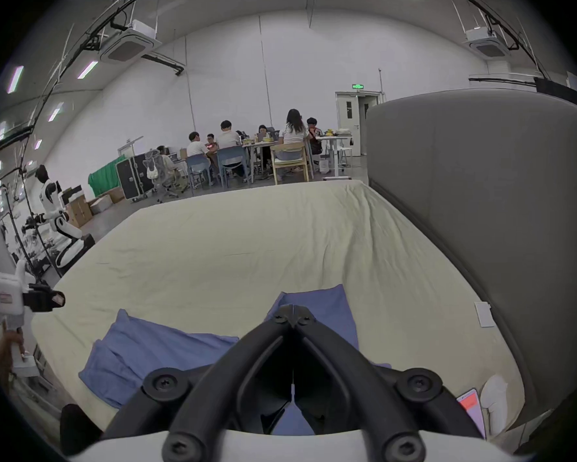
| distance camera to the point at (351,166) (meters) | 4.43 |
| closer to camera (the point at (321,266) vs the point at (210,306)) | point at (210,306) |
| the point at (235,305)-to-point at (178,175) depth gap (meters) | 3.34 |
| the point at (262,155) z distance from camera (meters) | 3.92 |
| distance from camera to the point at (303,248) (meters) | 0.60 |
